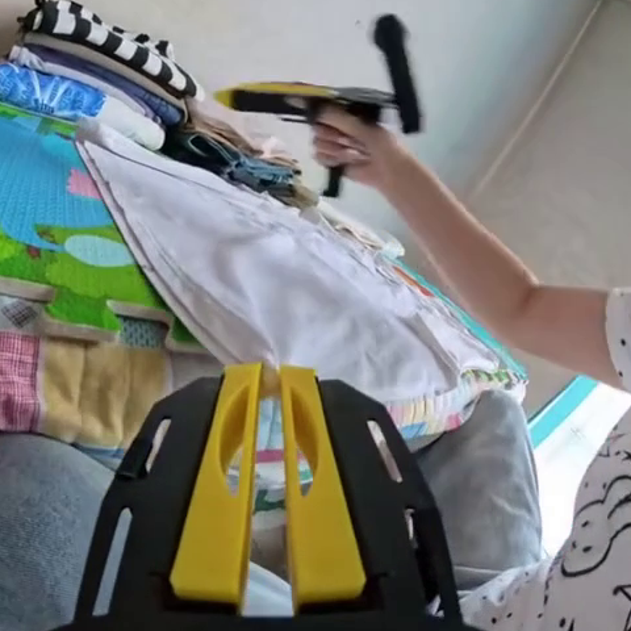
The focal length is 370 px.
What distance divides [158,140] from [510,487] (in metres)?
1.127

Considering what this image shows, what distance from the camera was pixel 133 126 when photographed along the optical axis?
0.792m

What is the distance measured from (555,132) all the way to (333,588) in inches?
119.11

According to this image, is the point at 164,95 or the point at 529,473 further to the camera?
the point at 164,95

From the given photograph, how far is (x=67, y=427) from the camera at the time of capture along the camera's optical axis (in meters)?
0.221

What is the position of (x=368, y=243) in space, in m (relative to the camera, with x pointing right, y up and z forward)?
(0.190, 0.255, 1.307)

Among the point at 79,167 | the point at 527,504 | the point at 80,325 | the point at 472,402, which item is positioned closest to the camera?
the point at 80,325

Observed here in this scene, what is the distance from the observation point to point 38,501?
164mm

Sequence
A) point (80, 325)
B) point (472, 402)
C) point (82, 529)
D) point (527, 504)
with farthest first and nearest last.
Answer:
1. point (472, 402)
2. point (527, 504)
3. point (80, 325)
4. point (82, 529)

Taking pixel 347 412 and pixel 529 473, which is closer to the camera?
pixel 347 412

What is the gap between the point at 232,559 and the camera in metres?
0.058

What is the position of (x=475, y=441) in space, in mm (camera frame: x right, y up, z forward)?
(345, -256, 722)

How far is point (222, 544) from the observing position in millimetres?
61

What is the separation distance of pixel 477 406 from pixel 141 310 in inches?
30.39

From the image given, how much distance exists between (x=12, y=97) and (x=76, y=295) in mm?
735

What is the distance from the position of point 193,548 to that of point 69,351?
0.224 m

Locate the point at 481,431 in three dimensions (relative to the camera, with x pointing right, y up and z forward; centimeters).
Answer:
(36.5, -24.0, 73.6)

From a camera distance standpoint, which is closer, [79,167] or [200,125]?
[79,167]

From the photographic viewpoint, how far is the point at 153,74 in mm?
791

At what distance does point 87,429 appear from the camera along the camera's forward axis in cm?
23.3

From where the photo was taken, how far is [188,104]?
89.5 centimetres

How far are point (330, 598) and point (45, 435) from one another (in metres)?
0.258

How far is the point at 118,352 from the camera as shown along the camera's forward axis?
0.252 m
